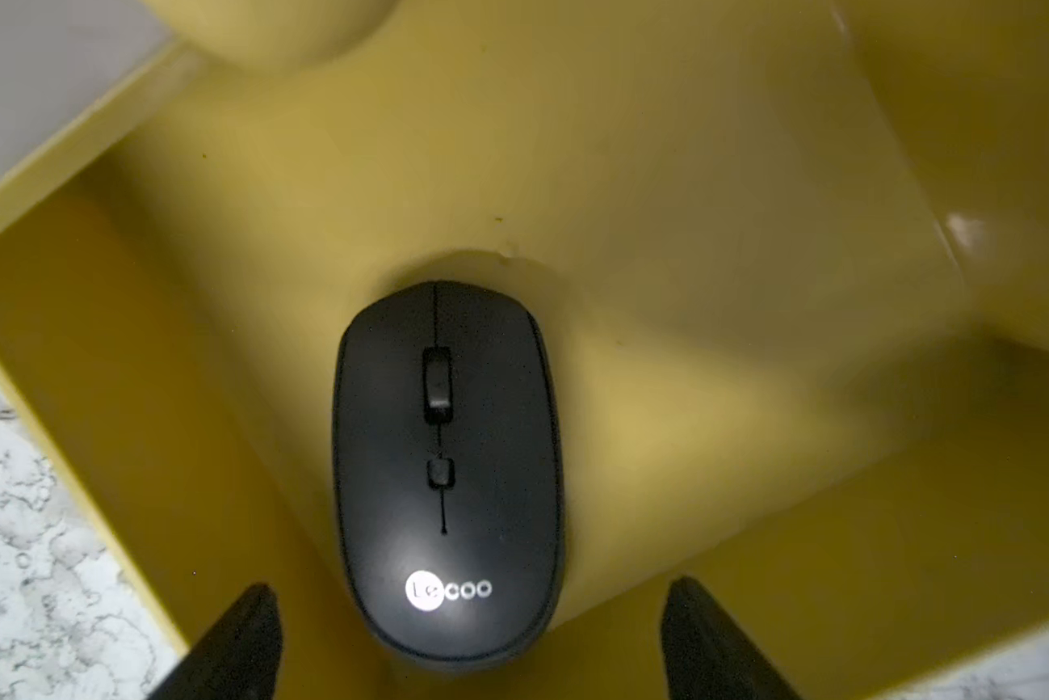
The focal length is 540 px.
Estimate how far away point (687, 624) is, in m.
0.083
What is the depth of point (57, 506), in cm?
17.4
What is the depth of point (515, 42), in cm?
14.4
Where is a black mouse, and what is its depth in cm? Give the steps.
Position in the image: (445, 439)
Edge pixels: (335, 485), (561, 466)
Span in the image = √((561 - 335)² + (485 - 466)²) = 227 px
Real span ≈ 5.6 cm
Depth = focal length × real span / span in the image = 540 × 5.6 / 227 = 13.3 cm
